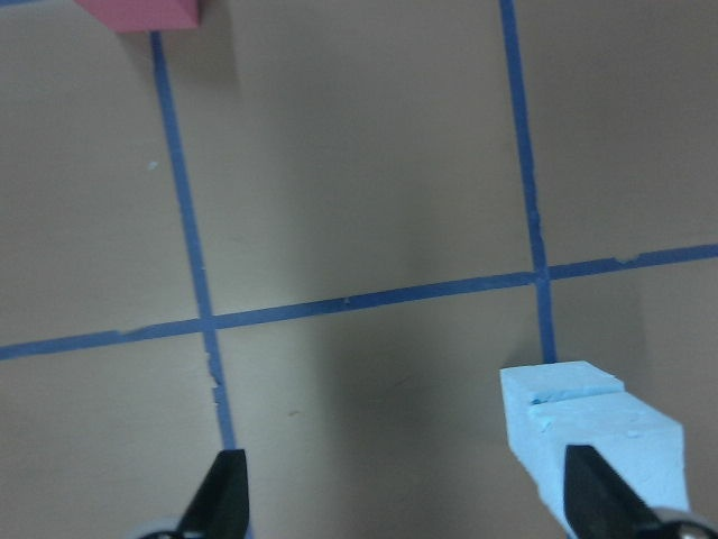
Comparing point (583,408) with point (42,175), the object at greater depth is point (42,175).
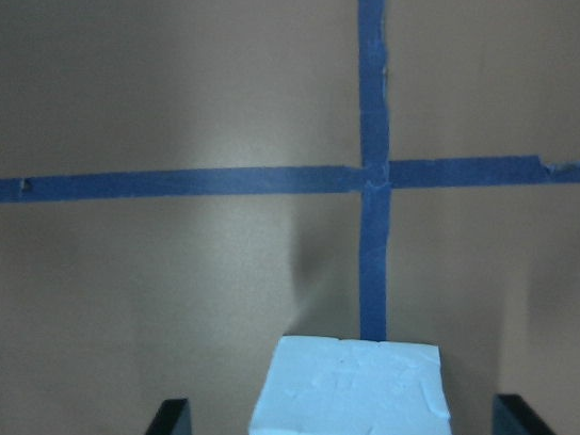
Comparing point (105,347) with point (238,157), the object at greater depth is point (105,347).
